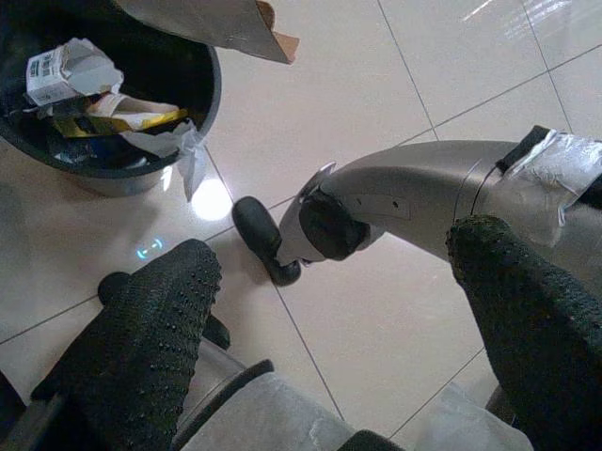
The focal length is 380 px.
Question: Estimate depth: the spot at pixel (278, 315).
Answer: Looks like 0.678 m.

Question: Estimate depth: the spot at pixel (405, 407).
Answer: Looks like 0.781 m.

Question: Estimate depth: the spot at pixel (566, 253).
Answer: Looks like 0.186 m.

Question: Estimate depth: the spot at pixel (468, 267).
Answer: Looks like 0.091 m.

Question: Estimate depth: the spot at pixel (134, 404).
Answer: Looks like 0.061 m.

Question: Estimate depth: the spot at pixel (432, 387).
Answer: Looks like 0.814 m.

